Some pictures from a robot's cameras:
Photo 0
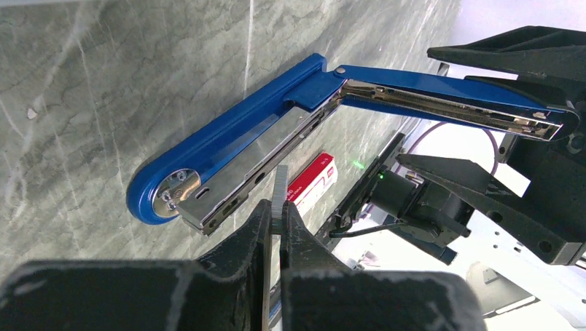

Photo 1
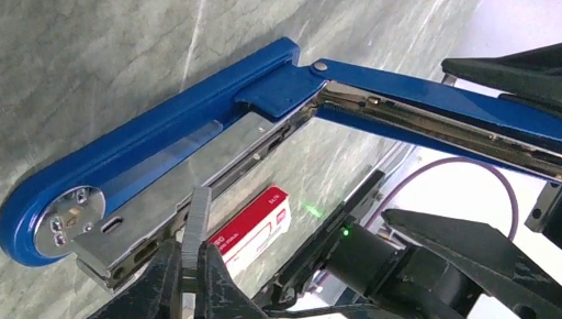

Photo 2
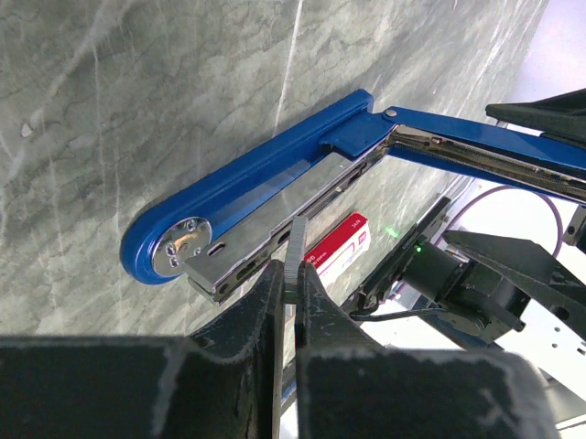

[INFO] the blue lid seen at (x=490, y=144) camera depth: 197 mm
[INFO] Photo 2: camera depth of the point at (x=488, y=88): 426 mm
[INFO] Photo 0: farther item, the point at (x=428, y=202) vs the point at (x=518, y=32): the point at (x=428, y=202)
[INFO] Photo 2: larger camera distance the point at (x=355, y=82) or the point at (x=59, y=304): the point at (x=355, y=82)
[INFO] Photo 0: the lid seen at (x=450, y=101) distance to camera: 196 mm
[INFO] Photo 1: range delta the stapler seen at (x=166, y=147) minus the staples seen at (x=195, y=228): 36 mm
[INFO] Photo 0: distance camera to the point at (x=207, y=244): 222 mm
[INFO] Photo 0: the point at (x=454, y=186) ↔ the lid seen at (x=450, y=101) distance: 72 mm
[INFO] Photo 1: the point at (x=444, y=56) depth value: 550 mm
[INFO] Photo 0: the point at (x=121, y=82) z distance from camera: 119 mm
